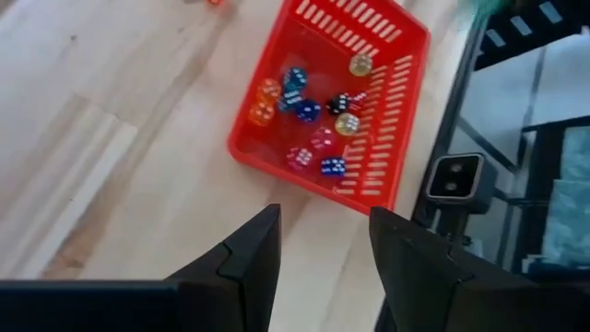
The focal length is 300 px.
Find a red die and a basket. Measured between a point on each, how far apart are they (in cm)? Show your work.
Red die: pixel (323, 141), depth ≈ 22.5 cm
Basket: pixel (326, 30), depth ≈ 24.4 cm
Gap in the image plane ≈ 9.3 cm
Depth gap = 24.4 - 22.5 = 1.9 cm
Total distance = √(gap in the image plane² + depth gap²) = √(9.3² + 1.9²) = 9.5 cm
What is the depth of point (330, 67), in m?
0.250
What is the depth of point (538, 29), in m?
0.522
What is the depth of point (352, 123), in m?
0.236
